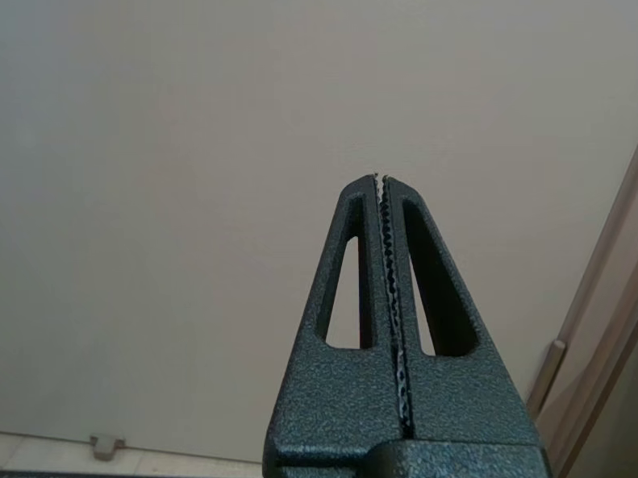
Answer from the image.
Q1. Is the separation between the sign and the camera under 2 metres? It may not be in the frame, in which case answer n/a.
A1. n/a

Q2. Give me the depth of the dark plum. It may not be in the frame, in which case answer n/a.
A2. n/a

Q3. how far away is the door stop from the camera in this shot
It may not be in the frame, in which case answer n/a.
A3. Somewhere near 0.786 metres.

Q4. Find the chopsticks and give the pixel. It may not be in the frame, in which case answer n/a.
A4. n/a

